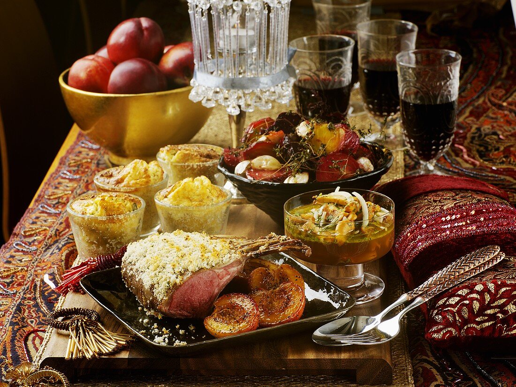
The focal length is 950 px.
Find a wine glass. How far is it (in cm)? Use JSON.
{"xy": [382, 72], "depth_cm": 143.5}
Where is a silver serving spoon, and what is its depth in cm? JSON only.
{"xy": [424, 289], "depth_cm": 99.9}
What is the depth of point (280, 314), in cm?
95.6
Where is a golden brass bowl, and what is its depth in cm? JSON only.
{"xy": [134, 119], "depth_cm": 136.9}
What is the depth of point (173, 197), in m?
1.14
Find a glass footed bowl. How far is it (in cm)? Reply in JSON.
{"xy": [344, 243], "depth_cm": 100.5}
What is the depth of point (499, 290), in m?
0.95
